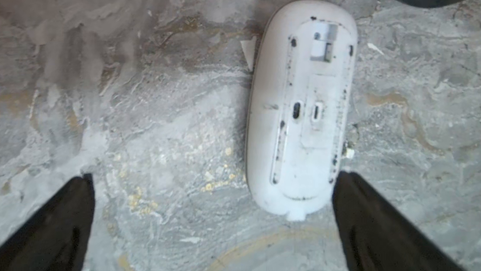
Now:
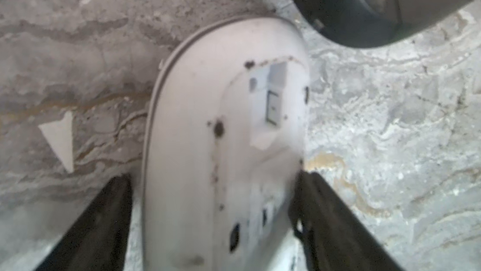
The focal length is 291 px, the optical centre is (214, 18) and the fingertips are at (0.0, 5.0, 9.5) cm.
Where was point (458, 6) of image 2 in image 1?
out of view
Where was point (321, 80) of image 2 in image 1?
[393, 42]
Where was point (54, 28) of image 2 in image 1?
out of view
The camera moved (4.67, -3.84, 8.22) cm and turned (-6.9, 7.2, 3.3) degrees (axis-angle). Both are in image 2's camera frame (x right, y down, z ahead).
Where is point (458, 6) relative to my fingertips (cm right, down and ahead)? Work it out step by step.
Match in image 1: out of view, so can't triangulate
Depth ≈ 9.0 cm
Right of the camera = (x − centre x) × depth / focal length = (458 − 214) × 9.0 / 291 = 7.5 cm
Down from the camera = (y − centre y) × depth / focal length = (6 − 18) × 9.0 / 291 = -0.4 cm
From the fingertips = (right, down, depth) − fingertips = (7.5, -0.4, 9.0) − (0.0, 5.0, 9.5) = (7.5, -5.4, -0.5) cm
Between the fingers? no
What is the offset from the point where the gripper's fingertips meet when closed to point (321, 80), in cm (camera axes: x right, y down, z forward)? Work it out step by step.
Match in image 1: (393, 42)
Lens distortion: small
Without the rotation = (393, 42) rotated by (6.9, -7.2, -3.3) degrees = (346, -2)
Disparity in y = -2 − 80 = -82 px
Pixels from centre = -2 − 18 = -20 px
Depth = (focal length × move down − pixels from centre × move ahead) / disparity = (291 × (-3.84) − (-20) × 8.22) / (-82) = (-1117.44 − (-164.4)) / (-82) = -953.04 / (-82) = 11.6 cm
Right of the camera = (x − centre x) × depth / focal length = (321 − 214) × 11.6 / 291 = 4.3 cm
Down from the camera = (y − centre y) × depth / focal length = (80 − 18) × 11.6 / 291 = 2.5 cm
From the fingertips = (right, down, depth) − fingertips = (4.3, 2.5, 11.6) − (0.0, 5.0, 9.5) = (4.3, -2.5, 2.1) cm
Between the fingers? no
